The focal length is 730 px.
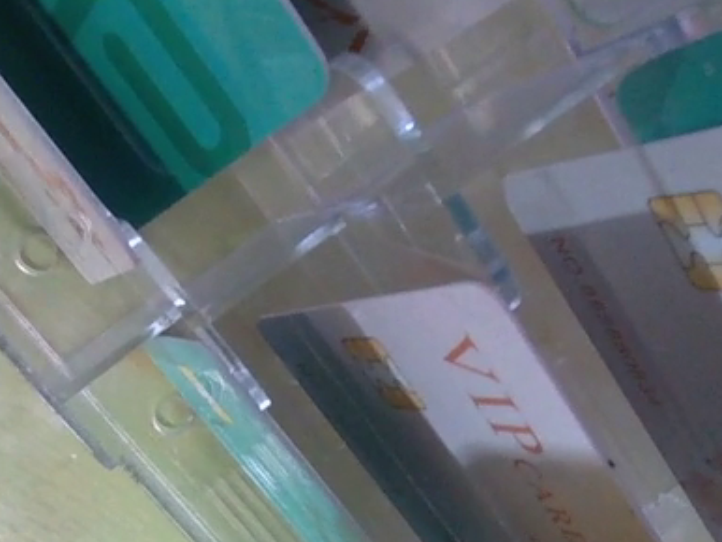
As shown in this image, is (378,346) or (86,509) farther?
(86,509)

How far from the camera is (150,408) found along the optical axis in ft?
0.43

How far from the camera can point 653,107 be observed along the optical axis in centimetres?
6.5

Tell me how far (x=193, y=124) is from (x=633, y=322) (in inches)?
2.13

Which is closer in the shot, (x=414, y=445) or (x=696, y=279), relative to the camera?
(x=696, y=279)

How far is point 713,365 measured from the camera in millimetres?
78

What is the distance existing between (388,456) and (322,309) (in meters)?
0.03

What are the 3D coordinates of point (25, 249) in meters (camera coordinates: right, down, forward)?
(-0.058, -0.004, 0.124)

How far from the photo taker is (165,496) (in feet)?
0.44

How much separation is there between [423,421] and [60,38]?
60 millimetres

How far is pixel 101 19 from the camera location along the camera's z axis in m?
0.07

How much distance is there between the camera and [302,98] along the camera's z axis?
0.06 m

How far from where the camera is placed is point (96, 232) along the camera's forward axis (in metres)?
0.08

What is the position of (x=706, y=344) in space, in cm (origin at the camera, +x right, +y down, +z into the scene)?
(3.6, 0.8, 7.7)

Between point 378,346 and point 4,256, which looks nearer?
point 378,346

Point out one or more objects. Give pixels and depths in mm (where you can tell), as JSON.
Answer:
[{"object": "teal card", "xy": [296, 513]}, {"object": "white VIP card", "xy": [500, 417], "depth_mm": 74}]

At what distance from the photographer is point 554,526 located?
8.1 centimetres

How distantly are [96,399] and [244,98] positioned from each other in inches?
3.20
